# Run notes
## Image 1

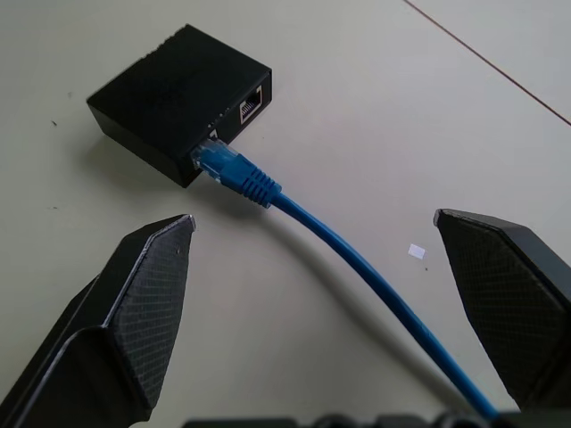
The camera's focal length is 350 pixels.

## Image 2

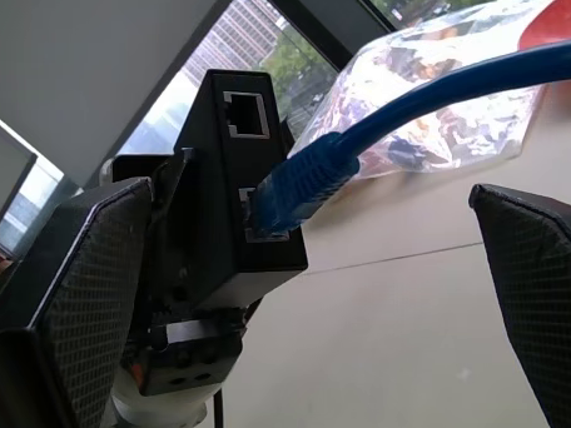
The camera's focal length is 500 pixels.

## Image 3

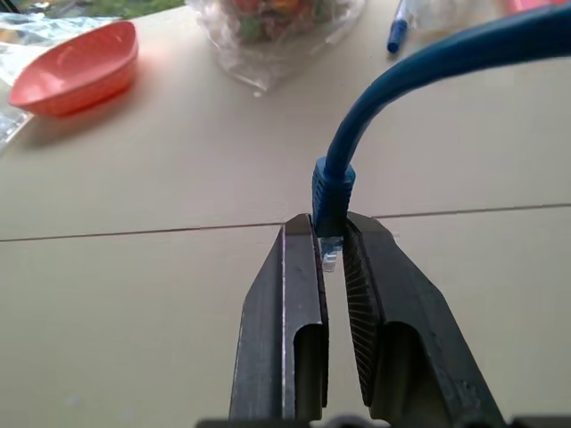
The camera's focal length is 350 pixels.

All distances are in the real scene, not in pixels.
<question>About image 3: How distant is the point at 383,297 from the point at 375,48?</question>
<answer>About 0.30m, straight-line.</answer>
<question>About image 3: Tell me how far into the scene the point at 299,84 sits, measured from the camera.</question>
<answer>About 0.30m.</answer>
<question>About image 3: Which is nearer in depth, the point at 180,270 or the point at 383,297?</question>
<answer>Closer: the point at 383,297</answer>
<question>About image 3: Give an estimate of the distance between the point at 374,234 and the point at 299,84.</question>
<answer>About 0.25m apart.</answer>
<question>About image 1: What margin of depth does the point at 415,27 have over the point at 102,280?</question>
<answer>The point at 415,27 sits 0.15m further back.</answer>
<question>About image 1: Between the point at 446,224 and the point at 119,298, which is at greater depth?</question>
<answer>The point at 446,224 is further.</answer>
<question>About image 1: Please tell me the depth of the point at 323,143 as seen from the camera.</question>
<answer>Looks like 0.17m.</answer>
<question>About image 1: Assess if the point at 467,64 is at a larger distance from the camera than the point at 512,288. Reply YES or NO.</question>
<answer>YES.</answer>
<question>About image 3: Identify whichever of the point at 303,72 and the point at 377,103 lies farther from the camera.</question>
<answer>The point at 303,72 is deeper.</answer>
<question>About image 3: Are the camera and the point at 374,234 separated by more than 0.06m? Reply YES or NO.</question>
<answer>YES.</answer>
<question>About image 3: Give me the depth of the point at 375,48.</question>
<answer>Looks like 0.31m.</answer>
